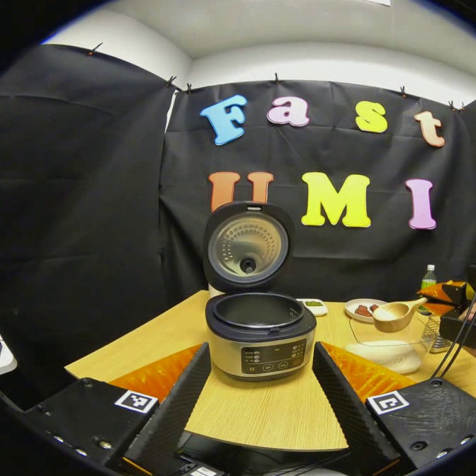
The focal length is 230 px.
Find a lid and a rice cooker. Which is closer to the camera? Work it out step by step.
Lid: at (248, 226), depth ≈ 49.2 cm
Rice cooker: at (270, 336), depth ≈ 36.0 cm
Compare the depths: 36.0 < 49.2
Answer: rice cooker
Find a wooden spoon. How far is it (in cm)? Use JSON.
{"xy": [393, 316], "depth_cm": 40.6}
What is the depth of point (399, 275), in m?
1.014
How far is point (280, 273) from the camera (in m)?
0.552
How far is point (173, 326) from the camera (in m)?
0.595
